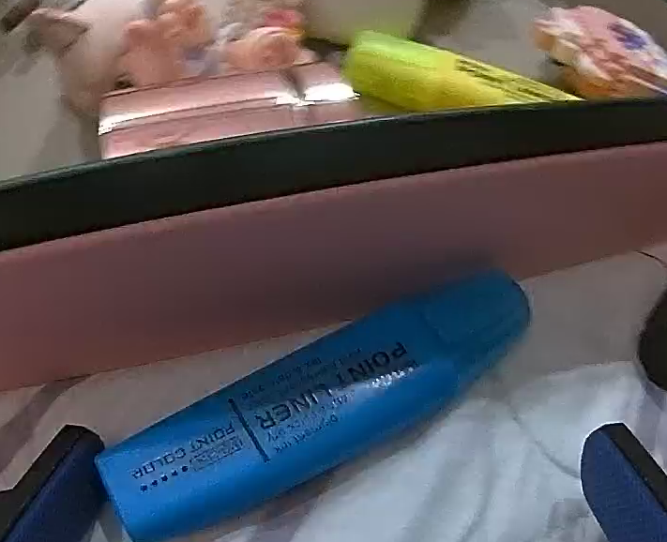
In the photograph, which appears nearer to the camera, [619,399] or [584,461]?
[584,461]

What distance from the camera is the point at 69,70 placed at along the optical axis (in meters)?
0.14

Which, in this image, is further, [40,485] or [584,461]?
[584,461]

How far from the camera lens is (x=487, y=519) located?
0.359 ft

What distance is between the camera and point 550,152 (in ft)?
0.36

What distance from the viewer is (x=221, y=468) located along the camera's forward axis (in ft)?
0.33

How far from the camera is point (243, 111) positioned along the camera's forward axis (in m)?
0.11

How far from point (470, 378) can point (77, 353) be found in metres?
0.08

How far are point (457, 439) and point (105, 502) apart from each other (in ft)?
0.25

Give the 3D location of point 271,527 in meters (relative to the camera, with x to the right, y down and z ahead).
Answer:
(-0.012, 0.050, 0.105)

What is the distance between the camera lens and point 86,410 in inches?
4.55

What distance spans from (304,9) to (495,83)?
0.222 ft

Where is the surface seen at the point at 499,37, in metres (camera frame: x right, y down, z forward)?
(0.069, -0.097, 0.220)

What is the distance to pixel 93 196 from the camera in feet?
0.28

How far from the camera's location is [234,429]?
10.4 centimetres

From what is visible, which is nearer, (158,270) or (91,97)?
(158,270)

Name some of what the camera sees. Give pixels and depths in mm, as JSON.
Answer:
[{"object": "blue highlighter", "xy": [318, 402], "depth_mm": 109}, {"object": "pink box", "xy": [318, 266], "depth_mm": 115}]

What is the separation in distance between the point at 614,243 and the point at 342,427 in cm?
9.6
